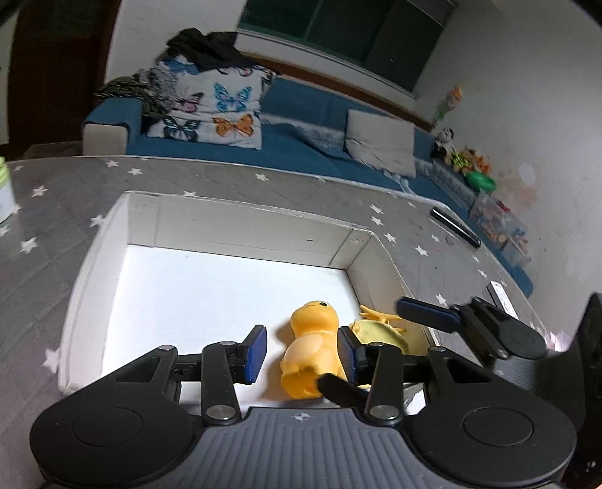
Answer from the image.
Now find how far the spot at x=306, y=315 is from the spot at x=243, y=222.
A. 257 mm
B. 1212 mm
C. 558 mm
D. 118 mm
D.
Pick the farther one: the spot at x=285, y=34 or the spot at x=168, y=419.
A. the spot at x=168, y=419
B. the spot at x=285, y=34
B.
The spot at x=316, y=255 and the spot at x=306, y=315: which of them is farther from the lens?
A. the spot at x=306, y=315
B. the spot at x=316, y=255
B.
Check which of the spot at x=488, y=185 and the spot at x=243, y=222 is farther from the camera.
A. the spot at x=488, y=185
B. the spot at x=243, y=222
A.
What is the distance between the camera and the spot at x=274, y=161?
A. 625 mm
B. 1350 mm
B.
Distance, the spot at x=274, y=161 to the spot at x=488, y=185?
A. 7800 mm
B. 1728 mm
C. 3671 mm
B.
